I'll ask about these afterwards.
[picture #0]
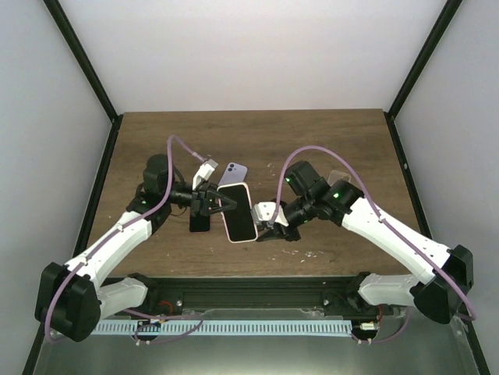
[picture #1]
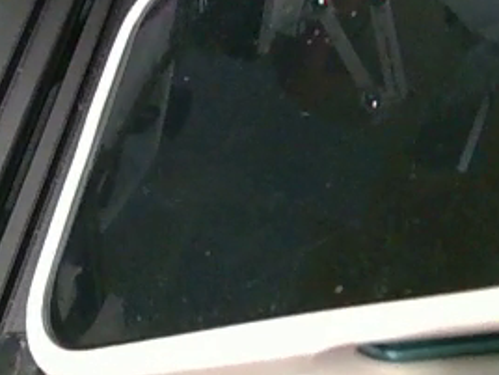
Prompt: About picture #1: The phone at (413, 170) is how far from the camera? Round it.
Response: 3 inches

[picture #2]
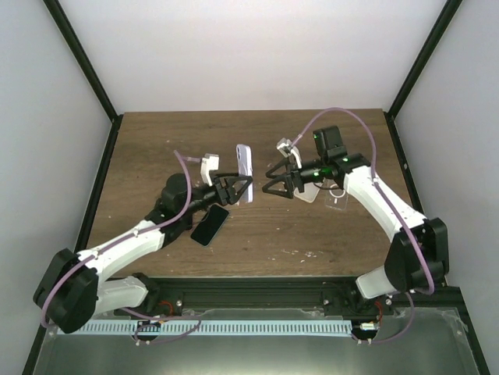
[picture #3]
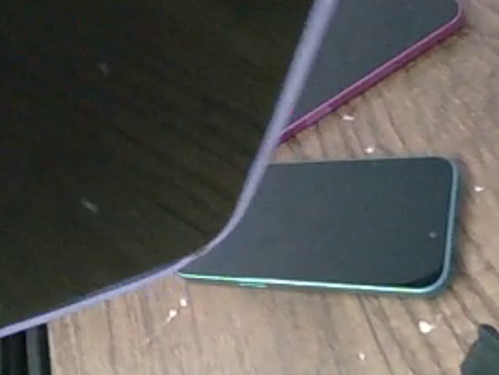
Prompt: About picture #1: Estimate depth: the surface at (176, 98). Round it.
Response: 4 inches

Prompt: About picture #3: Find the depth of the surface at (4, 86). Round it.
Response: 4 inches

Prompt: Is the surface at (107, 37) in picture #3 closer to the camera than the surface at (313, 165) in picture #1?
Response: no

